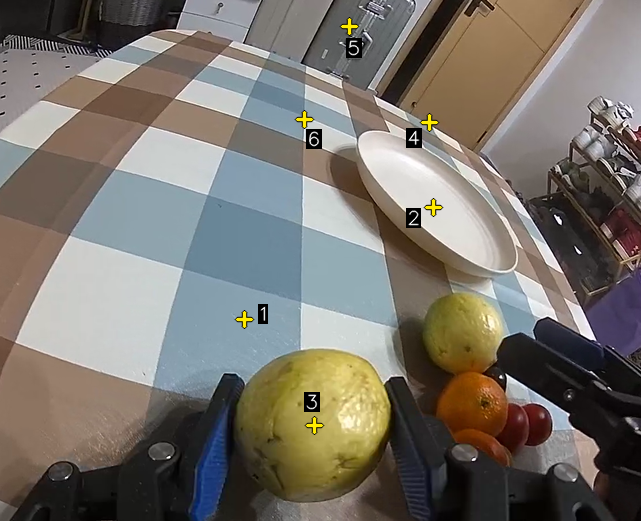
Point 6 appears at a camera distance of 43 centimeters.
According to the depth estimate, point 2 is 40 centimeters from the camera.
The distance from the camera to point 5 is 162 centimeters.
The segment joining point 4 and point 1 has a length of 282 centimeters.
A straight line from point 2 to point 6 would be 19 centimeters long.
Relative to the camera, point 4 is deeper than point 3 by 251 centimeters.
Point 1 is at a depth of 19 centimeters.
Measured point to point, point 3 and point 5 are 203 centimeters apart.
